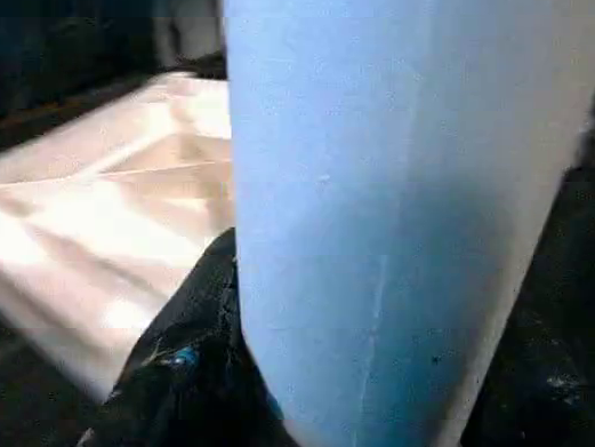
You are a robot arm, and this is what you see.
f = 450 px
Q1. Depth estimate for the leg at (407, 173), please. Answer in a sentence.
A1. Its depth is about 1.9 inches.

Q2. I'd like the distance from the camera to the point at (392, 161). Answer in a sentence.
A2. It's roughly 1.9 inches from the lens.

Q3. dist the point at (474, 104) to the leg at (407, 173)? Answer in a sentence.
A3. My estimate is 0.4 inches.

